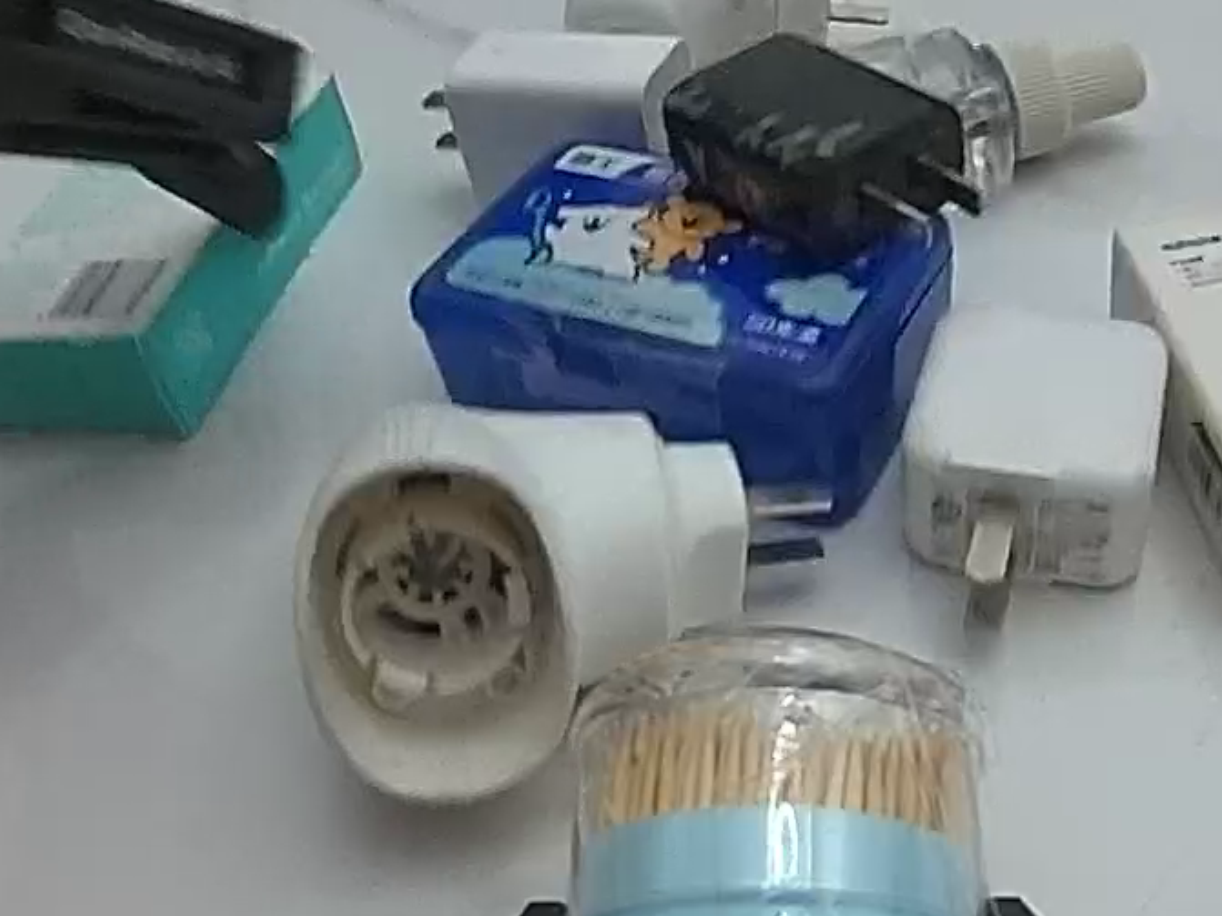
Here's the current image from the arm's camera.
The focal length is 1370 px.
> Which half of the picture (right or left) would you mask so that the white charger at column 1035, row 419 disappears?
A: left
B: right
B: right
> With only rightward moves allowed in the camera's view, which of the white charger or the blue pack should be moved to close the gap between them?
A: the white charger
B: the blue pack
B: the blue pack
